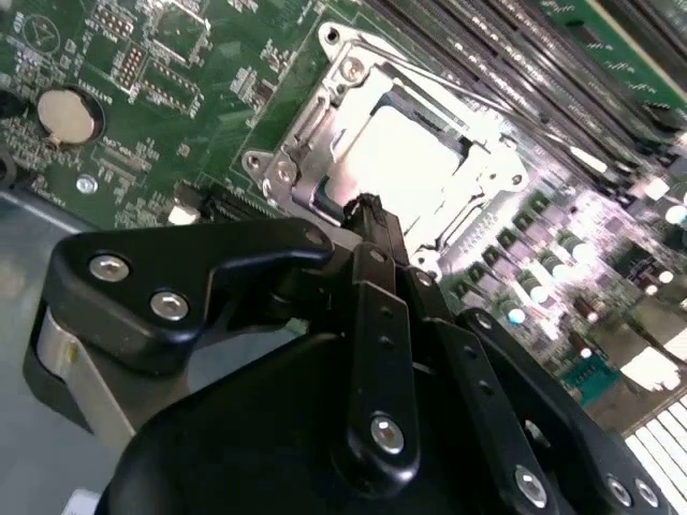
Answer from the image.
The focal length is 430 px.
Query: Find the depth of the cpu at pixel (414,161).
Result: Maybe 0.167 meters.
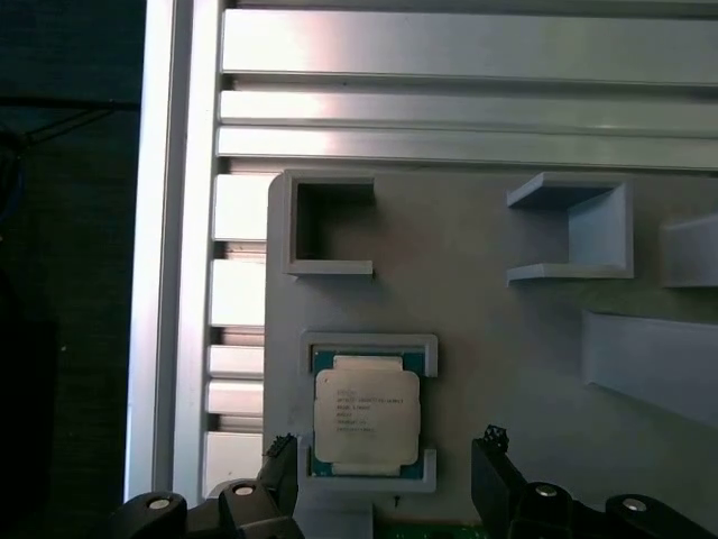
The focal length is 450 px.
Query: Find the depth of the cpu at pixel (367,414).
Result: Maybe 0.181 meters.
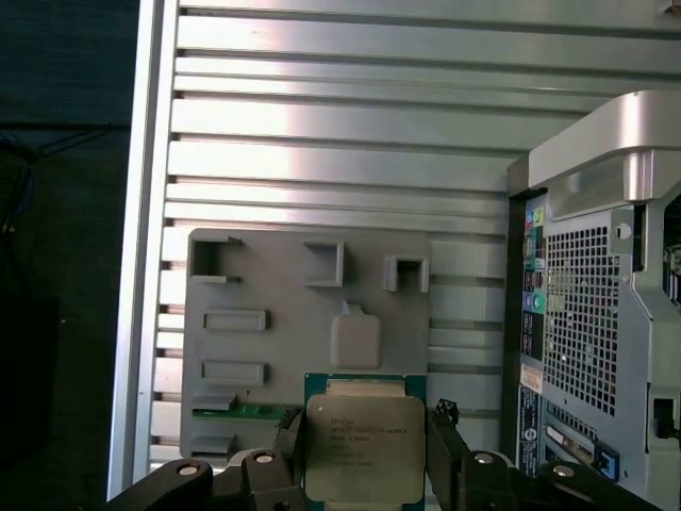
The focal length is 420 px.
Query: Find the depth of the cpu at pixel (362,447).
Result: Maybe 0.150 meters.
